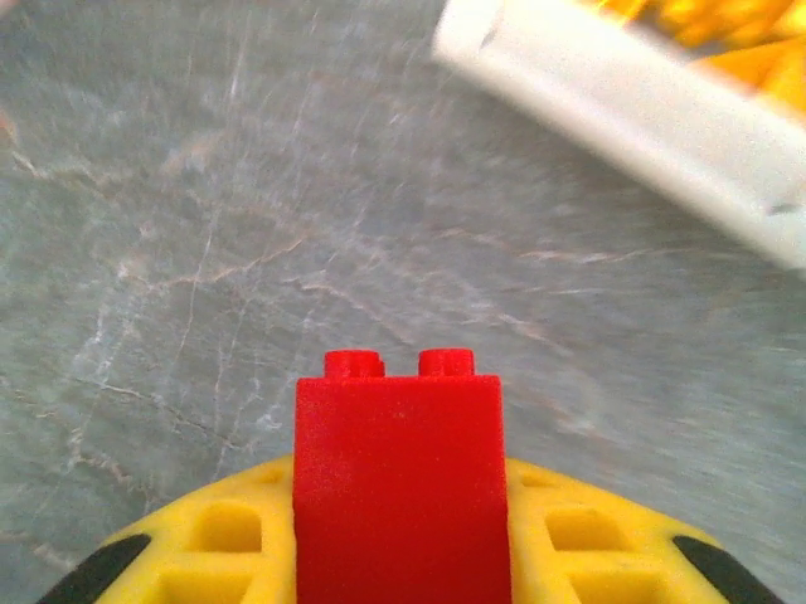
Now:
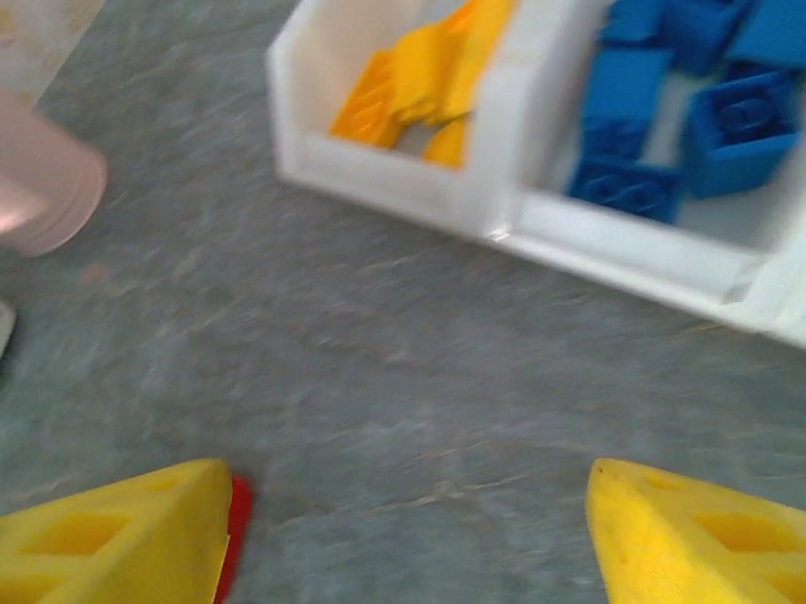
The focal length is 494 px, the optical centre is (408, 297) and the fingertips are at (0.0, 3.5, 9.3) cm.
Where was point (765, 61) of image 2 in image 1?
out of view
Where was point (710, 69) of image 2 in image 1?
out of view
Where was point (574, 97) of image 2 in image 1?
out of view
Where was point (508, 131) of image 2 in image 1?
out of view
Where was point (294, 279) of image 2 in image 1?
[397, 239]
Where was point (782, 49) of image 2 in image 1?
out of view
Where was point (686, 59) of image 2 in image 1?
out of view
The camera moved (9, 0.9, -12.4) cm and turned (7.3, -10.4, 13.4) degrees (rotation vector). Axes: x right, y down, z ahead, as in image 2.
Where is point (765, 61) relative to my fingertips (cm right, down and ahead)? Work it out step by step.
In image 1: out of view, so can't triangulate
Depth by eye ≈ 21.3 cm
Right of the camera ≈ 15.6 cm
Down from the camera ≈ -10.3 cm
Offset = (right, down, depth) - fingertips = (15.6, -10.3, 21.3) - (0.0, 3.5, 9.3) = (15.6, -13.8, 12.0) cm
Would closing now pinch that exact spot? no
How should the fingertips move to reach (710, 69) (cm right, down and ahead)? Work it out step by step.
In image 1: out of view, so can't triangulate
Depth by eye ≈ 24.2 cm
Right of the camera ≈ 15.0 cm
Down from the camera ≈ -11.3 cm
Offset = (right, down, depth) - fingertips = (15.0, -11.3, 24.2) - (0.0, 3.5, 9.3) = (15.0, -14.8, 14.9) cm
Would closing now pinch that exact spot? no
